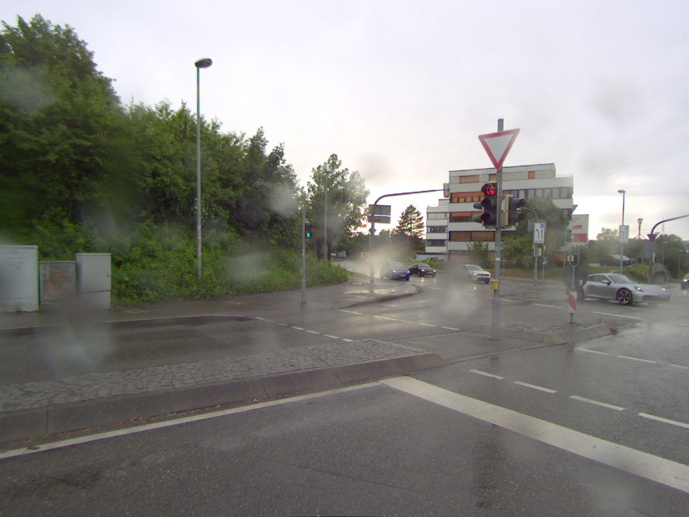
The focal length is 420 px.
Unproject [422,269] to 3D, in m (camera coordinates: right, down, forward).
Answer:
(8.16, 1.09, 44.37)

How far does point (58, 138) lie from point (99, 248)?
3.39 metres

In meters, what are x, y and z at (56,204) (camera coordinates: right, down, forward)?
(-9.08, -1.63, 13.24)

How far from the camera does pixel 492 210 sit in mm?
8420

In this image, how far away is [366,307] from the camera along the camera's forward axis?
544 inches

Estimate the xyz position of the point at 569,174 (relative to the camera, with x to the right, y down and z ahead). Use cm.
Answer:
(3422, -1230, 6512)

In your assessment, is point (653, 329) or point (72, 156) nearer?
point (653, 329)

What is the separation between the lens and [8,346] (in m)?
10.0

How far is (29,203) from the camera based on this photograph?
13238mm

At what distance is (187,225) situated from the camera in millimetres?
18887

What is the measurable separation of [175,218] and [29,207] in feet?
19.5

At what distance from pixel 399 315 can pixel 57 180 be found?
1169cm

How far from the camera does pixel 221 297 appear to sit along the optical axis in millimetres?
15512

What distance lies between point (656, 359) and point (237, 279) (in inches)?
529

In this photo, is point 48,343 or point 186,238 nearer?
point 48,343

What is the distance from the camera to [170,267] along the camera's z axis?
1433 centimetres

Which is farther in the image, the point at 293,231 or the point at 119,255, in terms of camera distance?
the point at 293,231

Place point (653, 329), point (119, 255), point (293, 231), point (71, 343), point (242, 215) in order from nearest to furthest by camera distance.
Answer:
point (653, 329) → point (71, 343) → point (119, 255) → point (242, 215) → point (293, 231)

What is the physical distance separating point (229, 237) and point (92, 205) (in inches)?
238

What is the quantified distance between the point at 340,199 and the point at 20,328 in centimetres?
4046

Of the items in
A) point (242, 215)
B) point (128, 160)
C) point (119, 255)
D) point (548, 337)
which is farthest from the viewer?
point (242, 215)

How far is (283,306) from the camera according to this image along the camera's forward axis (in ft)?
42.8

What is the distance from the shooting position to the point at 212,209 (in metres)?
20.4
